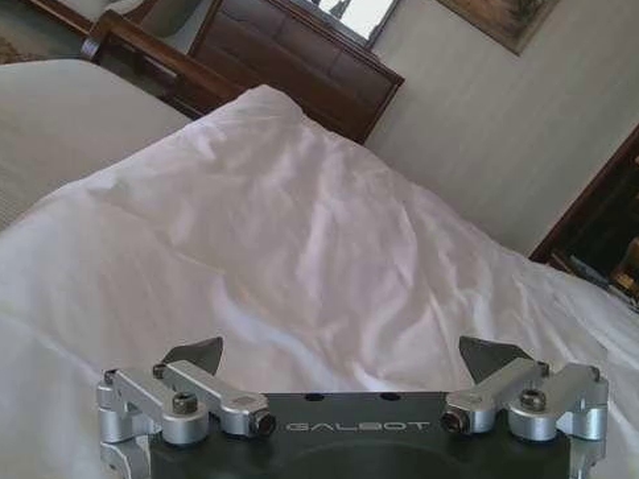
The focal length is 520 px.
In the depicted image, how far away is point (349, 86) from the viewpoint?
9.820 ft

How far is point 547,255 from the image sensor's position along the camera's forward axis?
3.69 m

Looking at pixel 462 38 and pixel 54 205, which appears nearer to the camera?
pixel 54 205

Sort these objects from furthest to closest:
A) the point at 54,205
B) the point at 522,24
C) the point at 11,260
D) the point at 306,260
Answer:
the point at 522,24 → the point at 306,260 → the point at 54,205 → the point at 11,260

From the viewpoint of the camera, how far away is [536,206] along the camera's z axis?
12.125 ft

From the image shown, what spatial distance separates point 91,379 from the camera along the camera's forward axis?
0.30m

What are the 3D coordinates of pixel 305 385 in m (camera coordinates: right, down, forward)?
(-0.012, 0.126, 0.451)

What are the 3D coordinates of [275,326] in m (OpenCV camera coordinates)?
(-0.042, 0.082, 0.495)

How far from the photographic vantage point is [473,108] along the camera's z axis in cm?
348.1

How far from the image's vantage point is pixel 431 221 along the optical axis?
132.6 cm

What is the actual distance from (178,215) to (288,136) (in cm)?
69.8

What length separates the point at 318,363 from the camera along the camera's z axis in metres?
0.49

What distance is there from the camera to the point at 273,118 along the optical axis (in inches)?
49.59

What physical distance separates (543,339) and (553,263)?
5.698ft

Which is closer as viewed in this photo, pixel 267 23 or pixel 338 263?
pixel 338 263

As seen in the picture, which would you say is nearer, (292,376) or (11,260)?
(11,260)

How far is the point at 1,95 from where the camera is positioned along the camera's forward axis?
1.00 metres

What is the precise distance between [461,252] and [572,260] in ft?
4.96

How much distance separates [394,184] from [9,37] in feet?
7.59

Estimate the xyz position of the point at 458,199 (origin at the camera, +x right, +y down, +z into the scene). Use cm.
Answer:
(98.6, -28.1, 370.2)

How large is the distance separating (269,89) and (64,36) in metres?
2.26

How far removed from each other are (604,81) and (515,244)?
1233 mm

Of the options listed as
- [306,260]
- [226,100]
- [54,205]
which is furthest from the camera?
[226,100]
